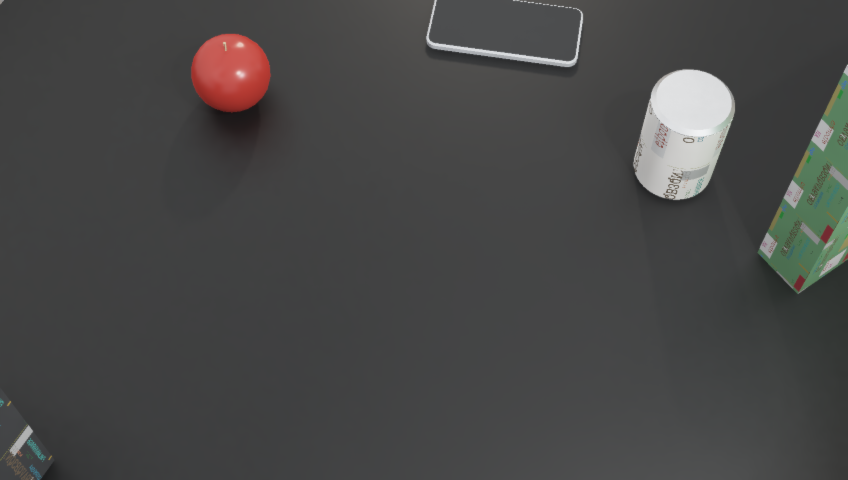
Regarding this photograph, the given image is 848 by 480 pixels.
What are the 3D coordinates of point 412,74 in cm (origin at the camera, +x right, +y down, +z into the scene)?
(-1.2, -16.7, 120.9)

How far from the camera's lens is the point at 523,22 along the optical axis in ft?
4.045

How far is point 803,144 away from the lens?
3.823 ft

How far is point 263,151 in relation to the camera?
1.161m

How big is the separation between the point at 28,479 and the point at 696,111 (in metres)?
0.642

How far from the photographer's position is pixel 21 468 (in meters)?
0.953

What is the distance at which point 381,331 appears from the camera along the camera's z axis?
1062mm

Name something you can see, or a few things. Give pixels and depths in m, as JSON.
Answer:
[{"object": "can", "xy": [683, 133], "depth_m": 1.041}]

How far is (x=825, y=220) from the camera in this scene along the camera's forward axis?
3.241 feet

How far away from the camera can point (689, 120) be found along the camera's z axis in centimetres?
104.4

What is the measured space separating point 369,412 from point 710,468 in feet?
0.948

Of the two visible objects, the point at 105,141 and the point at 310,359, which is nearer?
the point at 310,359

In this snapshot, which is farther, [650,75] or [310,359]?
[650,75]

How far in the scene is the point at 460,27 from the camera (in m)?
1.230

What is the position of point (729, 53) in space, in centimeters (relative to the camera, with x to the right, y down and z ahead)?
(31.1, -19.0, 122.3)

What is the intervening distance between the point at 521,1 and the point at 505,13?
2.4 cm

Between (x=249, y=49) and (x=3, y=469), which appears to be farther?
(x=249, y=49)

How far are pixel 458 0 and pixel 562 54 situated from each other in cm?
12.6
